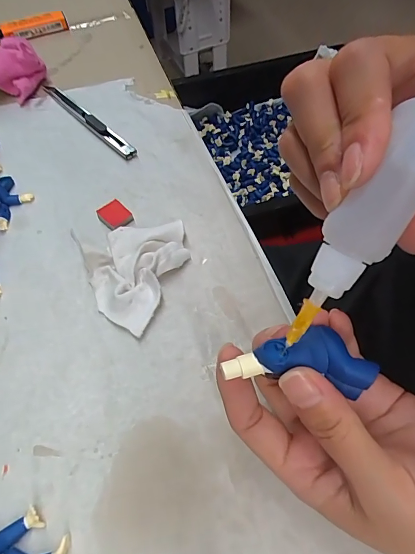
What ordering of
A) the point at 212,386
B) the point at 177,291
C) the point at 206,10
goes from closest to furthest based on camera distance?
the point at 212,386
the point at 177,291
the point at 206,10

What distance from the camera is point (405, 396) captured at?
0.572 feet

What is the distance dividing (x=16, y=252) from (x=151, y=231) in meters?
0.10

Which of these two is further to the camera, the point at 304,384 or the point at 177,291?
the point at 177,291

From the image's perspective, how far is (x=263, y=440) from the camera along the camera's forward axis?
16.5 cm

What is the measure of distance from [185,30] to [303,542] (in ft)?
4.04

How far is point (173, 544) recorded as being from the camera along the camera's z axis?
17.9 centimetres

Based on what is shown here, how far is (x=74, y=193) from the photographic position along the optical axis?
0.978 ft

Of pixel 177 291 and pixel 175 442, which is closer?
pixel 175 442

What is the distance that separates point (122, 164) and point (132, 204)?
45mm

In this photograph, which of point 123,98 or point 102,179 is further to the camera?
point 123,98

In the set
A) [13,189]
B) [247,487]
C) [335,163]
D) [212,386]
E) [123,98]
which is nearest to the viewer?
[335,163]

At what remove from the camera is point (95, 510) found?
0.611 ft

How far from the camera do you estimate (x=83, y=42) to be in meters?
0.41

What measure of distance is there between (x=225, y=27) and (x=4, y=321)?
4.021 feet

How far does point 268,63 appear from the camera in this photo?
0.65m

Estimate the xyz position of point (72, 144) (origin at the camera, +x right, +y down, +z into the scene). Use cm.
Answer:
(-11.5, -11.2, 32.5)

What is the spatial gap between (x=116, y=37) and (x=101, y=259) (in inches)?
11.58

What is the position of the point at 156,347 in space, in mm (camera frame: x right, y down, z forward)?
(-31, 42, 230)

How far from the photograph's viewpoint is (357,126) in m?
0.12

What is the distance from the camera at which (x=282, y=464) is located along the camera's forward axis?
16.2 cm

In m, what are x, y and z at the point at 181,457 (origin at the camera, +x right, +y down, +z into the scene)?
(-0.013, 0.093, 0.197)

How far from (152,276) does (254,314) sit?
67 mm
